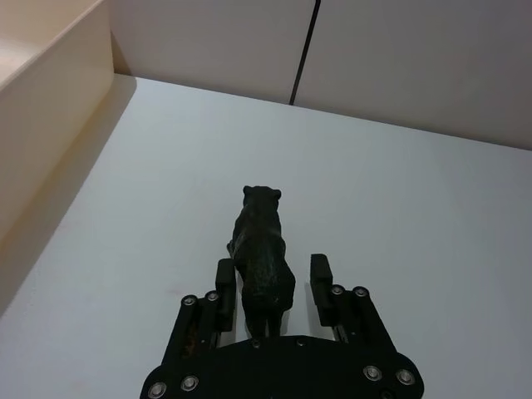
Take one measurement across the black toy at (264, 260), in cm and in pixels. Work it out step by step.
Physical span ≈ 2.6 cm
Opposite edges: (233, 265), (285, 257)
Apparent span = √((285 − 233)² + (265 − 257)²) = 53 px
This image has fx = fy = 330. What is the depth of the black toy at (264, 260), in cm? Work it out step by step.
Distance = focal length × physical span ÷ apparent span = 330 × 2.6 ÷ 53 = 16.2 cm
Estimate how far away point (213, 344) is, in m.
0.13
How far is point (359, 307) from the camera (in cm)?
14.5
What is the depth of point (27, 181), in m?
0.18
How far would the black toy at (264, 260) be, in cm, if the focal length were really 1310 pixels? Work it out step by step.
Distance = focal length × physical span ÷ apparent span = 1310 × 2.6 ÷ 53 = 64.3 cm
